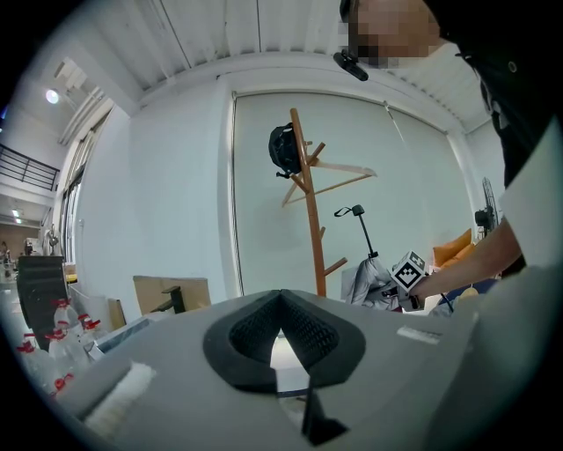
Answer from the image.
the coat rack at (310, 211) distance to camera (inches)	17
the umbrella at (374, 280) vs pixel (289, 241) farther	pixel (289, 241)
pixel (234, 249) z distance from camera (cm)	81
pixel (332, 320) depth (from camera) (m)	0.06
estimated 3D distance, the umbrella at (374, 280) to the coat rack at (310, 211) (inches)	12
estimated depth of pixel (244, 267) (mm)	811
